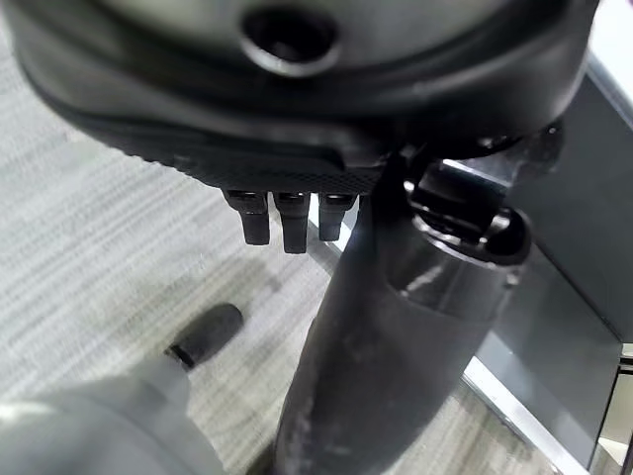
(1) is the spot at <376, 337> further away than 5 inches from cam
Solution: no
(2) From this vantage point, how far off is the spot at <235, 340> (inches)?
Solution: 21.2 inches
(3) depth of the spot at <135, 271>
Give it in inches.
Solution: 20.0 inches
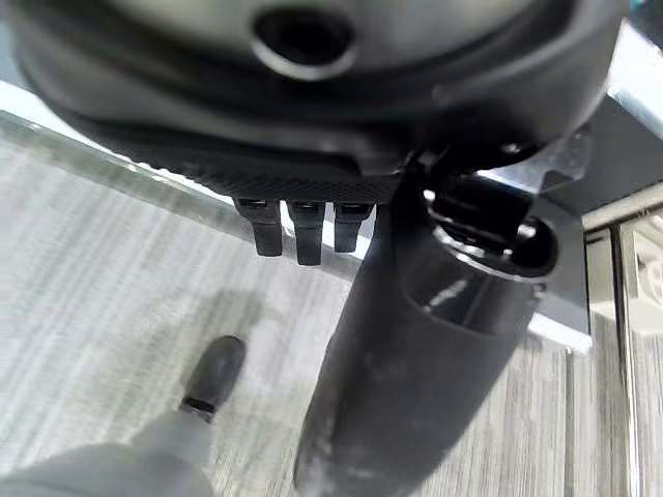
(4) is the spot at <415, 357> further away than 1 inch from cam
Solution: yes
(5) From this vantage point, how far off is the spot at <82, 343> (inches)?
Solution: 18.7 inches
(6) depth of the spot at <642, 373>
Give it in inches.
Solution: 35.3 inches
